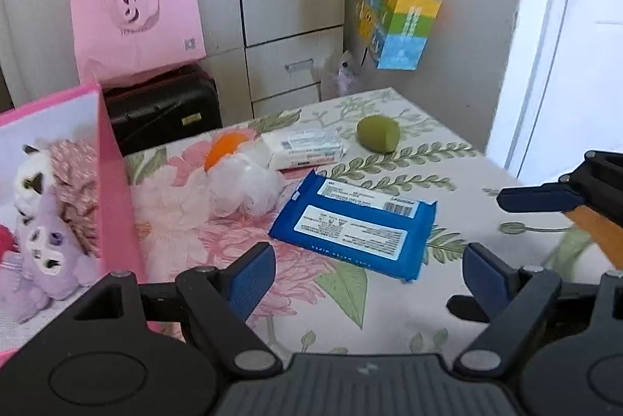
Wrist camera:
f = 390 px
object width the green sponge at (379, 132) (cm): 5
closer to camera (the colourful gift bag at (396, 18) vs the blue wipes pack at (350, 223)): blue wipes pack
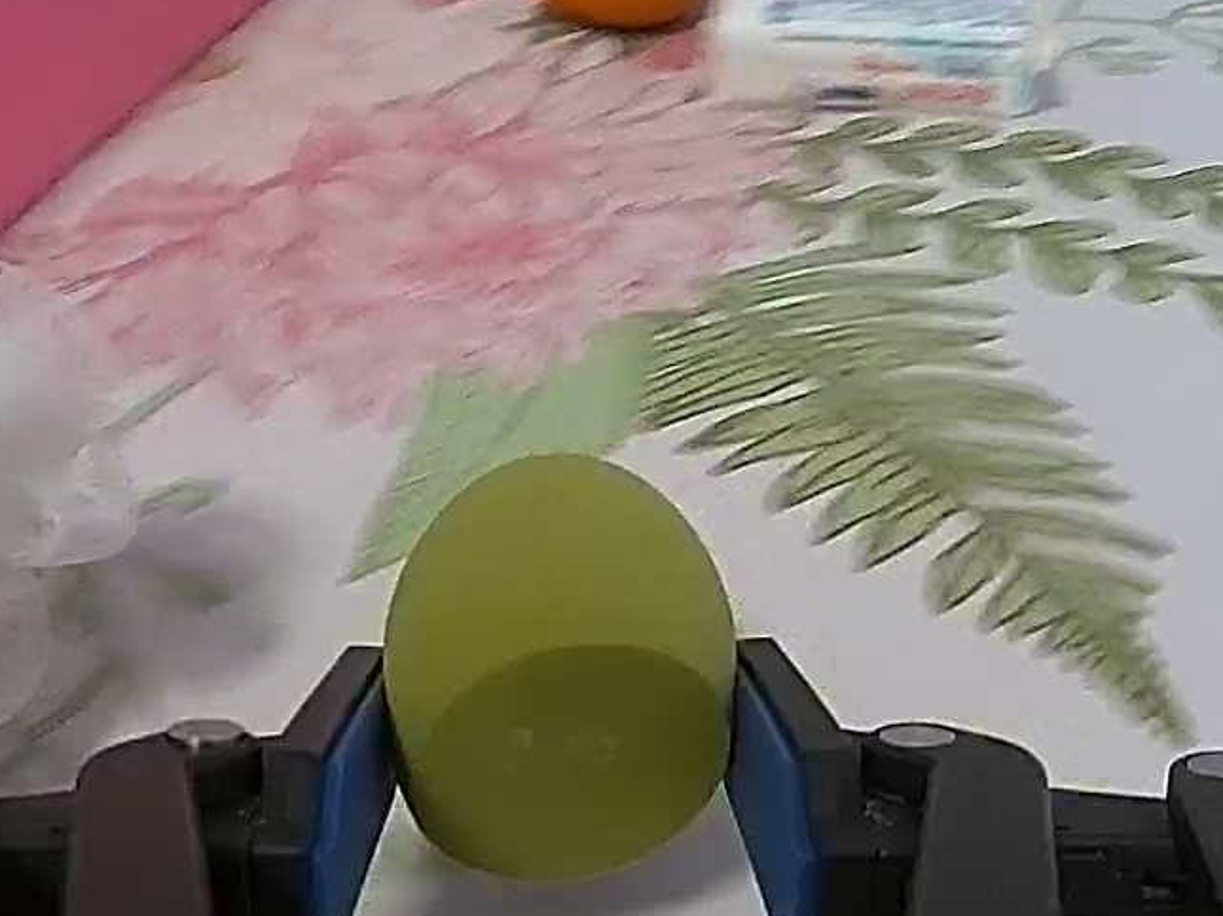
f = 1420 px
object width the green egg-shaped sponge at (558, 622) (cm): 3
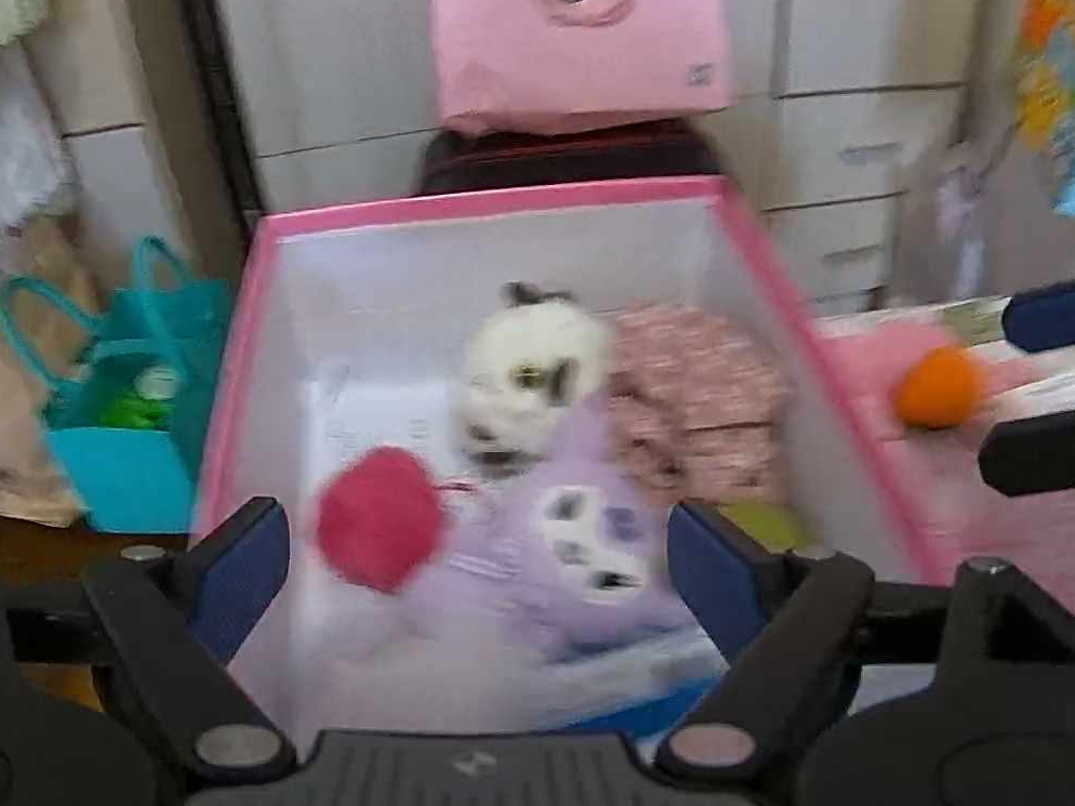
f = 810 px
object width the white owl plush at (542, 352) (cm): 5
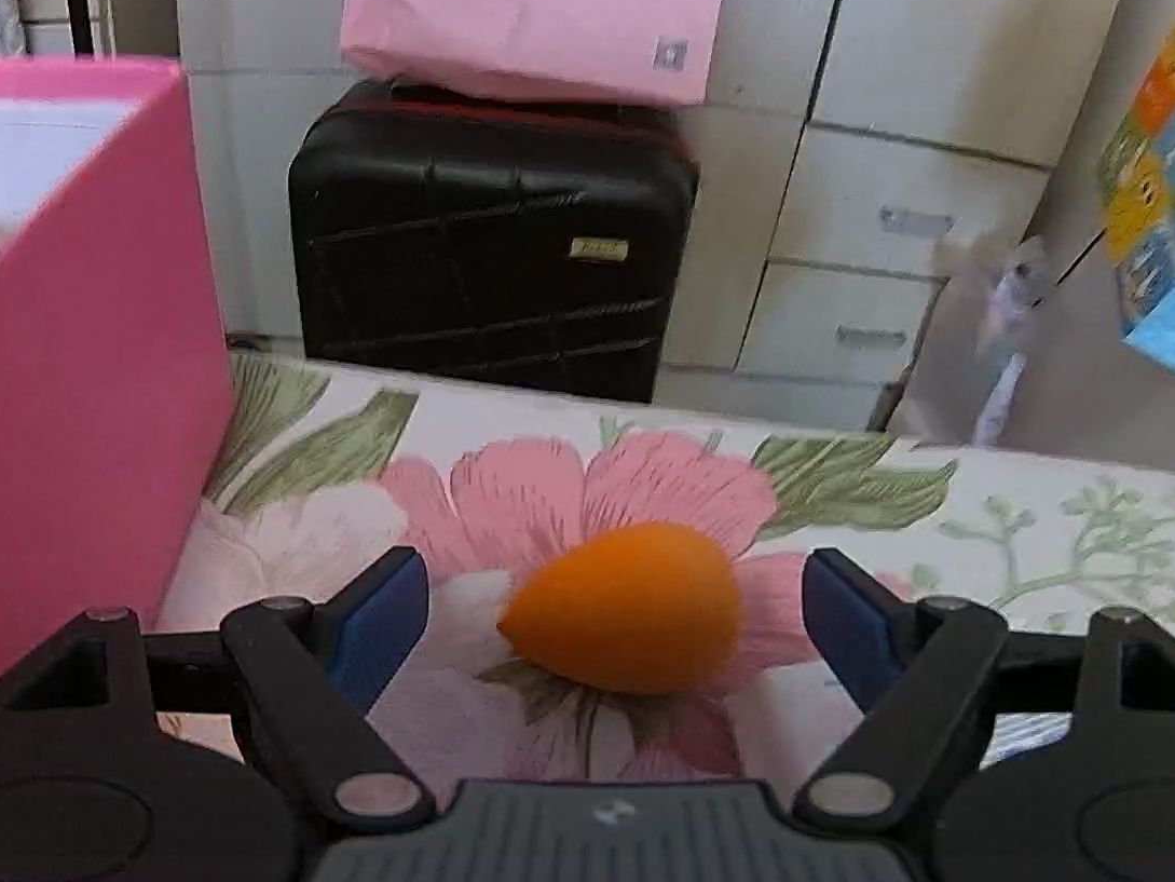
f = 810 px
object width the orange sponge at (639, 611) (cm): 5
